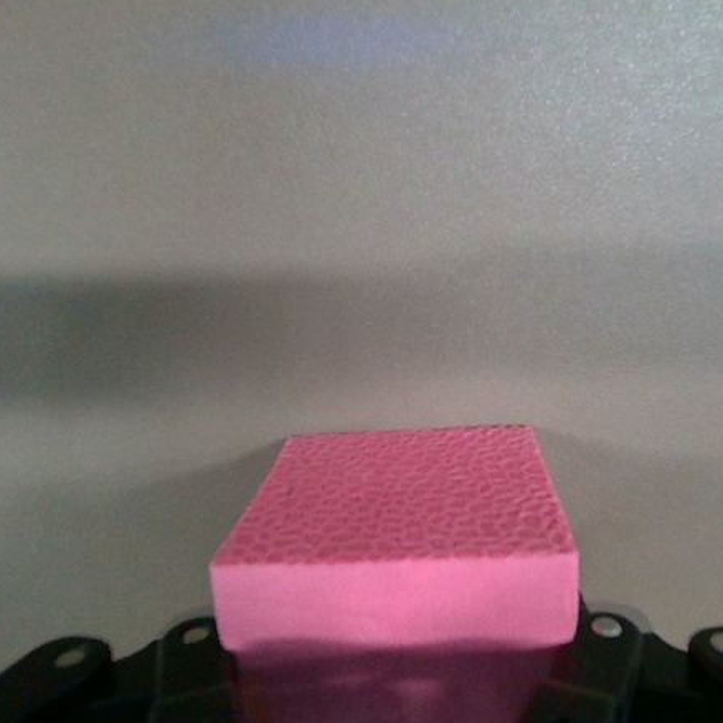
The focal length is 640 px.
the pink block at (382, 540) camera distance: 0.110 meters
breadth of the pink block at (382, 540): 0.060 meters
